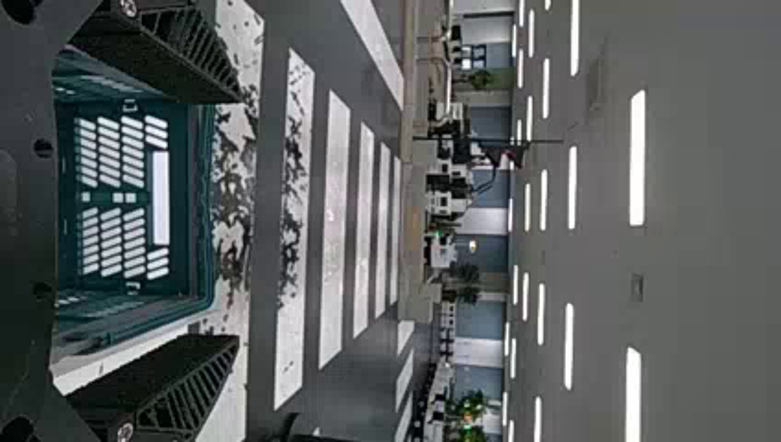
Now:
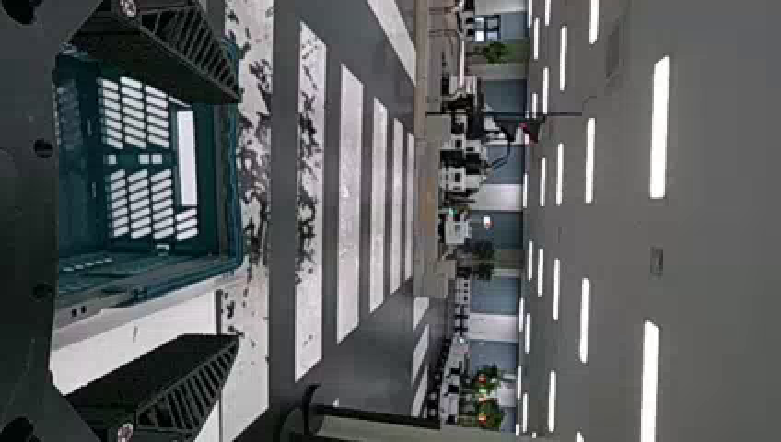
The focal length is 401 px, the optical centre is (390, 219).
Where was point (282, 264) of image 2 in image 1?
[264, 288]
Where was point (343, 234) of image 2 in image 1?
[327, 258]
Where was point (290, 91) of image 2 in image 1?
[277, 115]
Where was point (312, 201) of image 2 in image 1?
[296, 225]
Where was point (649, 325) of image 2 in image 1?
[631, 351]
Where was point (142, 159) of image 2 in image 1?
[116, 197]
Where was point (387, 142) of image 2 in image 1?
[374, 166]
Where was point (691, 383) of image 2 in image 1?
[673, 411]
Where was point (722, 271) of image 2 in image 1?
[700, 299]
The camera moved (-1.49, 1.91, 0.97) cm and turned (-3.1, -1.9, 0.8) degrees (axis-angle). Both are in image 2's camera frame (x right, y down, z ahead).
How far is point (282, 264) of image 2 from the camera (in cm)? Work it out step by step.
In image 1: (264, 288)
Lens distortion: small
With the camera's turn undone = (264, 288) rotated by (3.1, 1.9, -0.8) degrees = (280, 267)
Disparity in y = 267 - 264 = 3 px, too small to triangulate
Depth by eye ≈ 231.5 cm
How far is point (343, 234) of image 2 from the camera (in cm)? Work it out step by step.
In image 1: (327, 258)
Lens distortion: small
With the camera's turn undone = (327, 258) rotated by (3.1, 1.9, -0.8) degrees = (341, 237)
Disparity in y = 237 - 234 = 3 px, too small to triangulate
Depth by eye ≈ 329.4 cm
